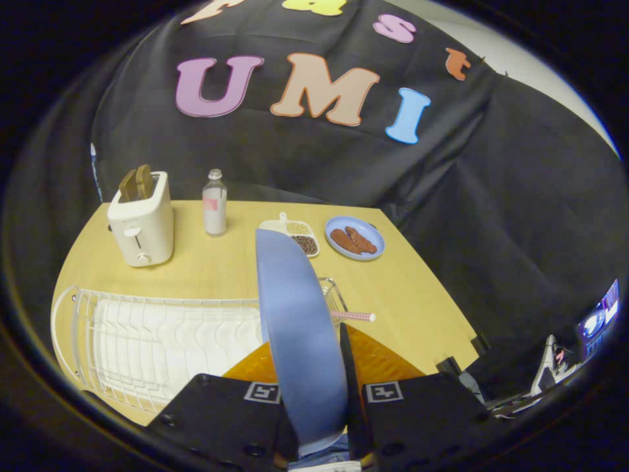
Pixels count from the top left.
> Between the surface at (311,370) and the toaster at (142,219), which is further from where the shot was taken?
toaster at (142,219)
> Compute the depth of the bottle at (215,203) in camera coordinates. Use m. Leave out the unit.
0.477
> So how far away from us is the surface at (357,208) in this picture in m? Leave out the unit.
0.916
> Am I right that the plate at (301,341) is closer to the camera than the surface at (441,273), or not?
Yes.
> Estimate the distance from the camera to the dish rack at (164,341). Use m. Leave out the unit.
0.262
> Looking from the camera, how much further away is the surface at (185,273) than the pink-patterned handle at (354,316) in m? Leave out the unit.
0.129
